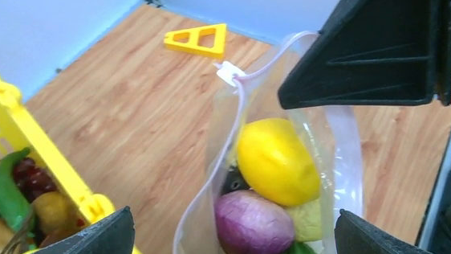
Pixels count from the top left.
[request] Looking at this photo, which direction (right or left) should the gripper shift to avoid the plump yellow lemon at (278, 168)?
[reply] Left.
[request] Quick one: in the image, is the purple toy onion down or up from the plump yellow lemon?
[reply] Down.
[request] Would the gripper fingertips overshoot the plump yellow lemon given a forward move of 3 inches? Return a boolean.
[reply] False
